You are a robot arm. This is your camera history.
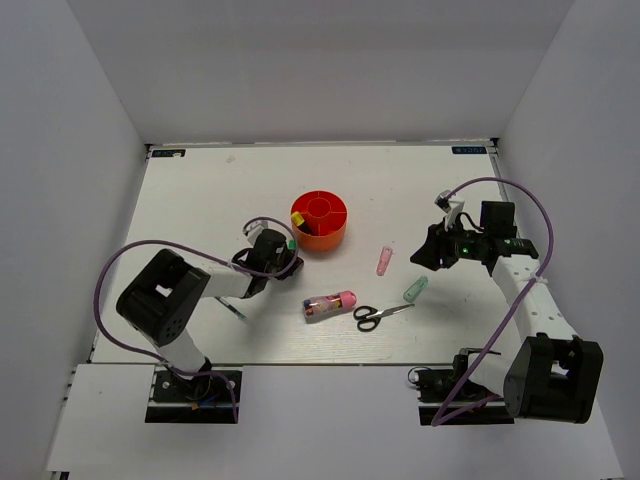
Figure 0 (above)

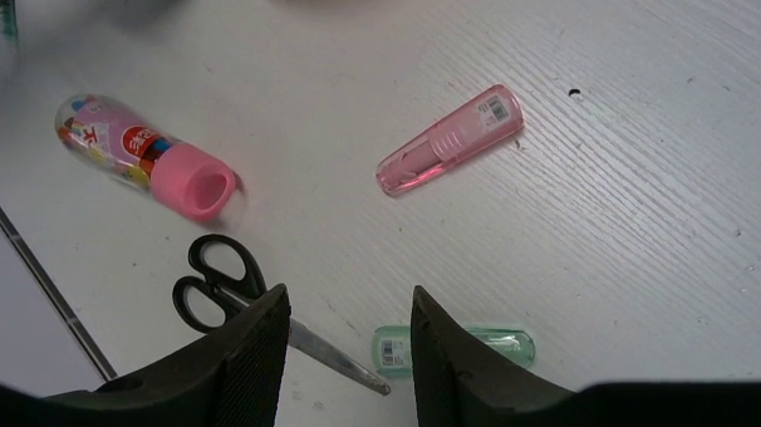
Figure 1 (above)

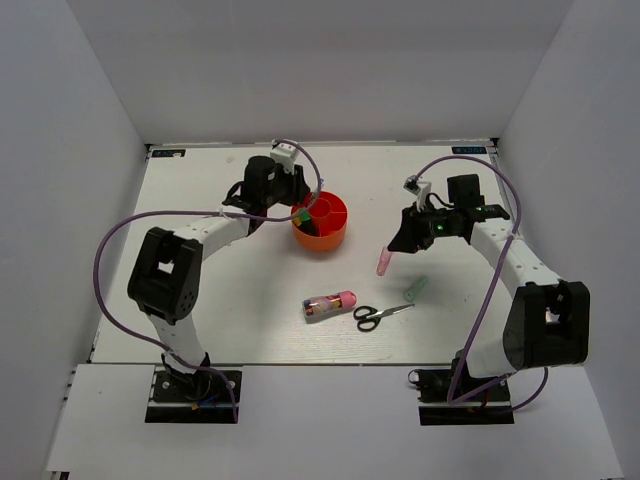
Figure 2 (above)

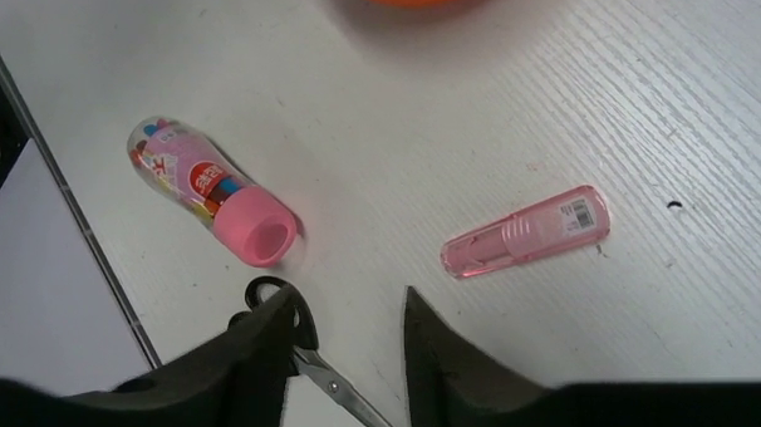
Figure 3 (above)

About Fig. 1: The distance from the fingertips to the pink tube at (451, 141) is 14 cm.
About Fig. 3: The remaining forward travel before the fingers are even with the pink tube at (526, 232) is 7 cm.
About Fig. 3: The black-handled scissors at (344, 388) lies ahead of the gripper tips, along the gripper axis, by 4 cm.
